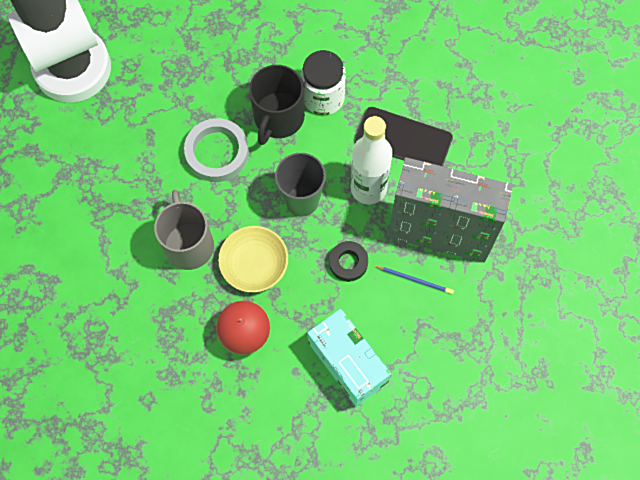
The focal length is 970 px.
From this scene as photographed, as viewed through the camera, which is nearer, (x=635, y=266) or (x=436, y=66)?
(x=635, y=266)

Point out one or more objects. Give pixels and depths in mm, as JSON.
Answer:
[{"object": "jar", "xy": [323, 82], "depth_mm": 1539}]

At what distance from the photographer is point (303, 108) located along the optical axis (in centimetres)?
159.2

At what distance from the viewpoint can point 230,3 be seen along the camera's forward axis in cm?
170.9

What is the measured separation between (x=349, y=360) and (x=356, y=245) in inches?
8.05

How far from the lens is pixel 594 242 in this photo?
1557 mm

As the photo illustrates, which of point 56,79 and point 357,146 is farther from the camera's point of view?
point 56,79

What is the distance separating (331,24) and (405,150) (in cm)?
27.4

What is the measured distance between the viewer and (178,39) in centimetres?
168.7

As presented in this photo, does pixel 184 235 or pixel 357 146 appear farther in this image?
pixel 184 235

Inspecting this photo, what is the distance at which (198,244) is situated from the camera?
1.464 m

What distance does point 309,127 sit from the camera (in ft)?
5.344

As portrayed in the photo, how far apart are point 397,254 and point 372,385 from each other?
9.49 inches

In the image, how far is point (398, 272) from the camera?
1.537m

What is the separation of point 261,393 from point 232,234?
0.256 metres

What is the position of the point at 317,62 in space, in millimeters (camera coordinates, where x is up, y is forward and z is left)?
(285, 1551, 4)

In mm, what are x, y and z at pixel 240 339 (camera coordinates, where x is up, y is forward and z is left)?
(-148, 1440, 118)

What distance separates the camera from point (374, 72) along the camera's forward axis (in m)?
1.662
